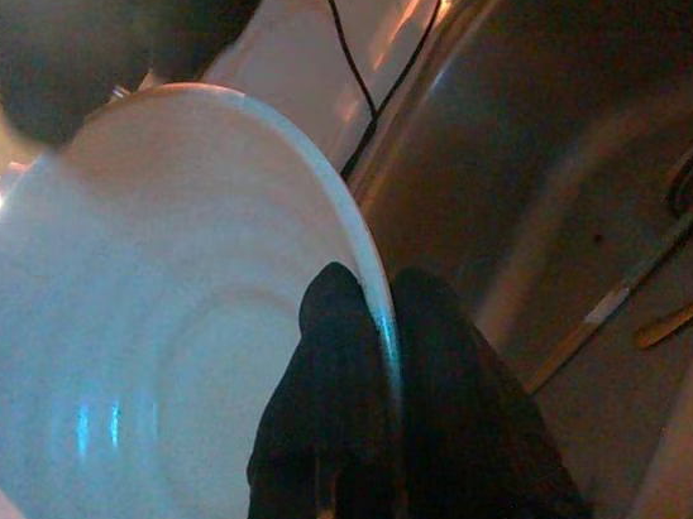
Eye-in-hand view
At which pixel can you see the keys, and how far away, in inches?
I can't find the keys in this picture.

Taking depth into account, what's the distance between the surface at (487, 299) and the round white bowl seen at (146, 332)? Round it.
14 inches

